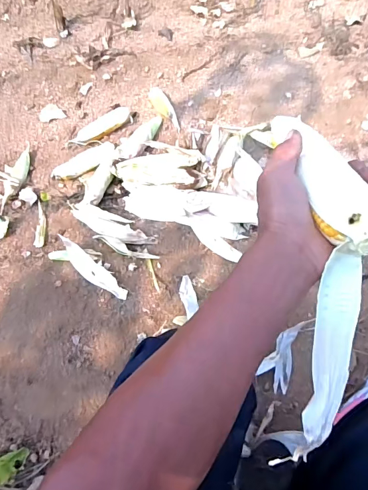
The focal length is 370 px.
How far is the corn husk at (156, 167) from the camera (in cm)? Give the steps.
Edges: (114, 169), (196, 171)
True size: about 21.8 cm
Size in the image = sqrt((196 - 114)^2 + (171 - 169)^2) = 82 px
Depth = focal length * true size / size in the image = 370 * 21.8 / 82 = 98.4 cm
